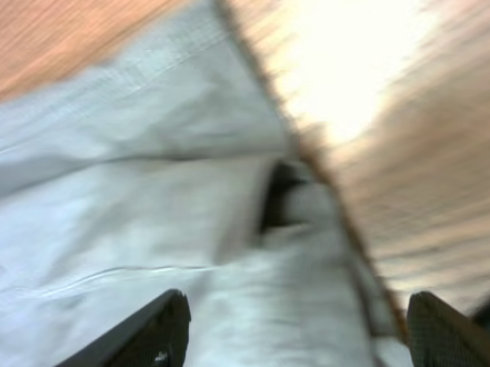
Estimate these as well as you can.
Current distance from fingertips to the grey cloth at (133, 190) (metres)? 0.126 m
